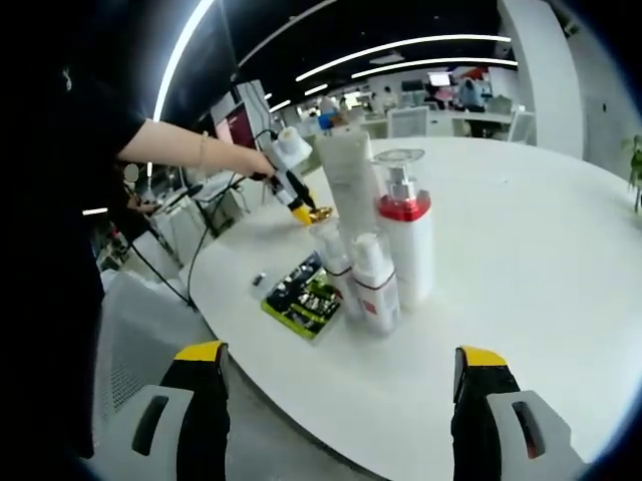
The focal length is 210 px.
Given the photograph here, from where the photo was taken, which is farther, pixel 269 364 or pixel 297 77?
pixel 297 77

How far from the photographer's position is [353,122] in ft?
8.08

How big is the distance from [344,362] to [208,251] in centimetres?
51.7

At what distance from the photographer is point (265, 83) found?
359.6 cm

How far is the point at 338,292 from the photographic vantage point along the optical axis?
0.669 ft

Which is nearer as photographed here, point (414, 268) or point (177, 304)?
point (414, 268)

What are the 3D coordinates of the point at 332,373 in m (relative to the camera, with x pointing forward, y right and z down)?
(0.187, 0.000, 0.126)

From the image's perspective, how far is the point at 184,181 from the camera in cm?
111.4

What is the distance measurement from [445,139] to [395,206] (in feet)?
3.13

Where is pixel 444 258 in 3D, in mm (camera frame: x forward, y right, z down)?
(266, 156, 13)

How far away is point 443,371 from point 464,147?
2.725 ft

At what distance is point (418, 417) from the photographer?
0.13 meters

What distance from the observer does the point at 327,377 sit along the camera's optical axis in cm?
18.5

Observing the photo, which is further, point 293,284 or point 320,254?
point 293,284

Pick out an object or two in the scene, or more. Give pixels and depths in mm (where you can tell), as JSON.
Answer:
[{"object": "red collar", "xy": [405, 209], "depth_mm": 149}, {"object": "tall white tube", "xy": [351, 180], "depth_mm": 169}, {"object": "gold sachet", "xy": [321, 213]}]

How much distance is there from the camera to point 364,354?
0.20 m

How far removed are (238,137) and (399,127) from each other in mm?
1418

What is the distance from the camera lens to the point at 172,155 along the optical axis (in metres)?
0.27
